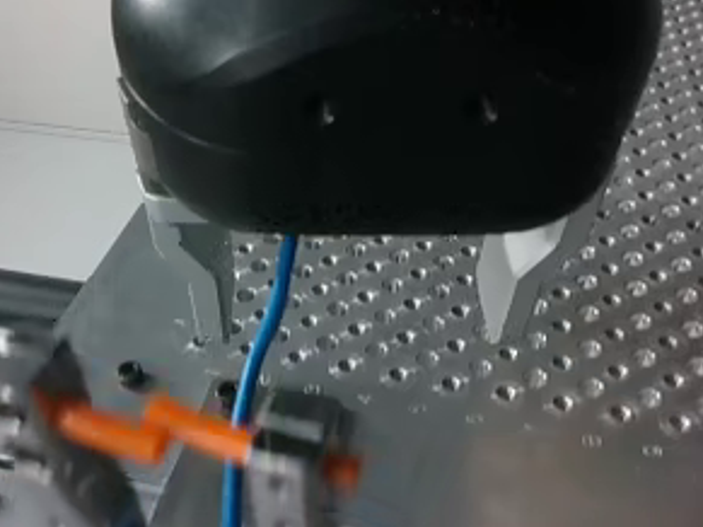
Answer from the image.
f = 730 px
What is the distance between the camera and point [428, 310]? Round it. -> 12 inches.
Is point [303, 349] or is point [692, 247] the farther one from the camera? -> point [692, 247]
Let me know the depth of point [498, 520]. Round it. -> Roughly 9 inches.
